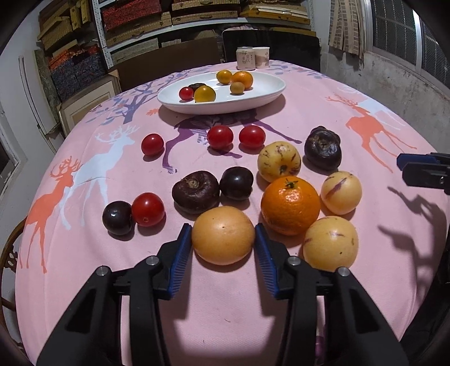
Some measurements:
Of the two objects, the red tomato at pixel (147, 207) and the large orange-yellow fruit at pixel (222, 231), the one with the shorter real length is the red tomato.
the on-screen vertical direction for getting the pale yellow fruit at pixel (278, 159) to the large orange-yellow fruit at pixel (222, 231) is down
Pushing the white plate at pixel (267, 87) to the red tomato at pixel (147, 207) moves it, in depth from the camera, closer
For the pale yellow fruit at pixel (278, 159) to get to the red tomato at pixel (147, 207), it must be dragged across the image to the left.
